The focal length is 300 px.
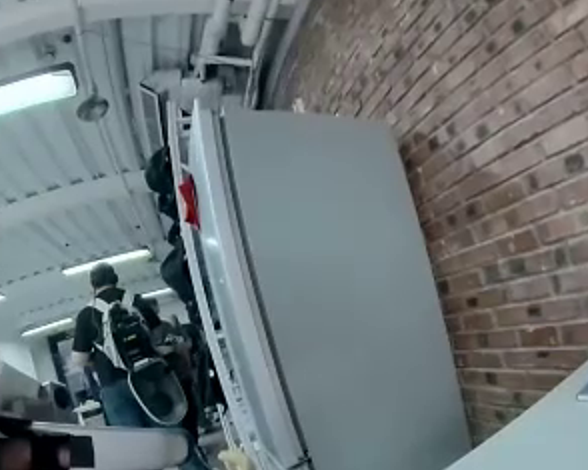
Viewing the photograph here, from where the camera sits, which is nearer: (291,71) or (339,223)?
(339,223)

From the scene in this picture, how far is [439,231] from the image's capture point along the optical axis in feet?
2.776

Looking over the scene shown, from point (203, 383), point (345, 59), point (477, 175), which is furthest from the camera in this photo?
point (345, 59)

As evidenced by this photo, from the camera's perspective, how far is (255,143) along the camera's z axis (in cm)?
76.0

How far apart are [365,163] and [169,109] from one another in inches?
37.12

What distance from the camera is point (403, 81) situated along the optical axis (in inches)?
37.39

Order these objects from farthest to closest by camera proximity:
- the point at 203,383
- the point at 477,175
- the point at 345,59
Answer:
the point at 345,59
the point at 203,383
the point at 477,175

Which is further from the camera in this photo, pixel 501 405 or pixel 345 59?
pixel 345 59

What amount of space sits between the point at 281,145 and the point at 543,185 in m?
0.603

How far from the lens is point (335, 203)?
2.520ft

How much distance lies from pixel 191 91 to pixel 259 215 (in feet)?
5.497

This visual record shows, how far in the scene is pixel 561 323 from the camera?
0.477 m

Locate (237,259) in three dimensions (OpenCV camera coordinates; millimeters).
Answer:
(-117, 46, 646)

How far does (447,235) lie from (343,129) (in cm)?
41.5

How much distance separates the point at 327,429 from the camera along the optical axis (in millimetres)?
560

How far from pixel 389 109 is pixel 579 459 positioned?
1.090 metres

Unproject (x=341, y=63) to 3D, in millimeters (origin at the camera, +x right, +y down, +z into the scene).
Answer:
(163, -737, 1300)

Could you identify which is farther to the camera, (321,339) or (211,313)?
(211,313)

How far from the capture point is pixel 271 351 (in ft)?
1.982

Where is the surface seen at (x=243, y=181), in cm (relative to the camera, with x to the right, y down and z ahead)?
(-11.2, -11.9, 71.5)

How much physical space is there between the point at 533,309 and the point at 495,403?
32.3cm

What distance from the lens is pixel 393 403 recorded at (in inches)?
24.43

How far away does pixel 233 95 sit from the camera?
214.7cm
